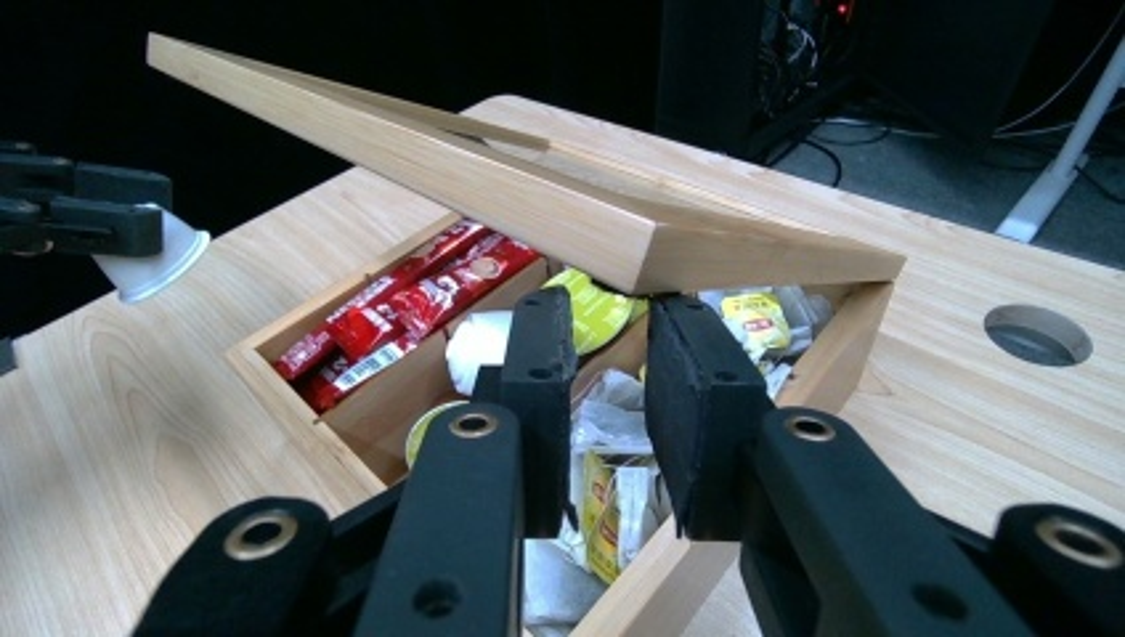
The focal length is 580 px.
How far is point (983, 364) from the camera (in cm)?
31.1
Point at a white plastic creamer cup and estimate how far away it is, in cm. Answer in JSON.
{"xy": [141, 274], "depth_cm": 28.1}
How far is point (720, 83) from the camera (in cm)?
144.5
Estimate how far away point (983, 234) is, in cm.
38.7
